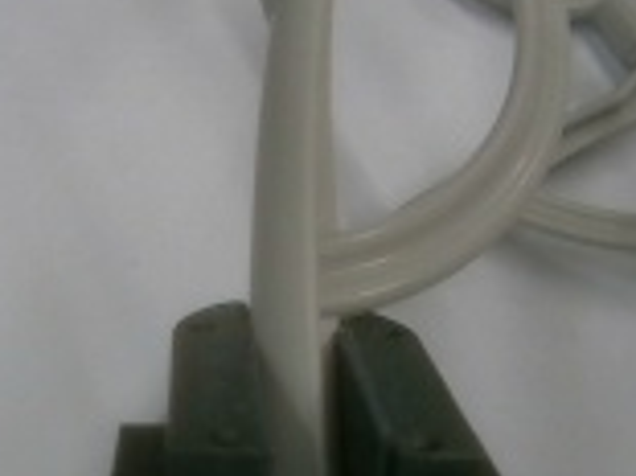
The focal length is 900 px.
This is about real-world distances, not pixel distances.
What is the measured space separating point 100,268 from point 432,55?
0.099 meters

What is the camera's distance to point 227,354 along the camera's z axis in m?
0.092

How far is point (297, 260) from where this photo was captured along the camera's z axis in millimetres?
94

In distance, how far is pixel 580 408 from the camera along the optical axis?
7.73 inches

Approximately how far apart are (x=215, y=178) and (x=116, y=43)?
0.153ft

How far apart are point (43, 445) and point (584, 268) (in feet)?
0.416

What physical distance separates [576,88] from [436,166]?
0.042m

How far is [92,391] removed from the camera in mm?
187

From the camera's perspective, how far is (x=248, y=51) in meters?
0.229

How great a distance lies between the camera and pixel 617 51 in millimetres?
235

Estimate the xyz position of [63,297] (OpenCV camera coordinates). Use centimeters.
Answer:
(-5.7, 1.3, 19.5)

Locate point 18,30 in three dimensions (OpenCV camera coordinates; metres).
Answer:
(-0.077, -0.053, 0.225)

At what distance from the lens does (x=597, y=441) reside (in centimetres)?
19.3

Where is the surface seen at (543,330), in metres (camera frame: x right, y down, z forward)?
(0.049, 0.021, 0.204)

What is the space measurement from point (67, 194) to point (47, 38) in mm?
45

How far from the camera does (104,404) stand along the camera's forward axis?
0.186 meters

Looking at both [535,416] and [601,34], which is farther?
[601,34]

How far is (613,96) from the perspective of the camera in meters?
0.219

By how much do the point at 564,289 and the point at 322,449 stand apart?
0.131 metres

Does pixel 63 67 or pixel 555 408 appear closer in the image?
pixel 555 408
